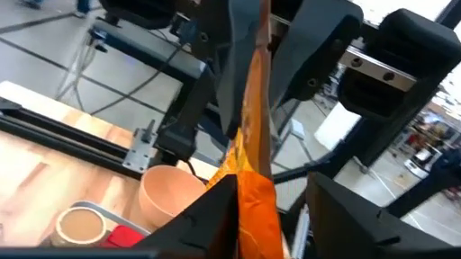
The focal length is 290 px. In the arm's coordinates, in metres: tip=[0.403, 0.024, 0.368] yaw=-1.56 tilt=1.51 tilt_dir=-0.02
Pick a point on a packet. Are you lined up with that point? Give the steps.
Packet: at (254, 204)
Where the gripper would land if lowered vertically: below the picture
Gap right in the picture ≈ -0.011 m
Gap up in the picture ≈ -0.023 m, ignoring height (the point only appears above the landing spot because of the viewpoint)
Picture right, in the arm's axes = (cos(yaw), sin(yaw)) = (cos(-1.56), sin(-1.56)) = (0.011, -1.000)
Picture up, in the arm's axes = (-sin(yaw), cos(yaw)) = (1.000, 0.011)
Move = gap right × picture right + gap up × picture up = -0.011 × (0.011, -1.000) + (-0.023) × (1.000, 0.011) = (-0.023, 0.011) m
Goal = tip + move = (0.403, 0.024) + (-0.023, 0.011) = (0.380, 0.035) m
Distance to move = √((-0.023)² + 0.011²) = 0.025 m
Lined up (within 0.02 m)? 0.025 ≥ 0.02, so no
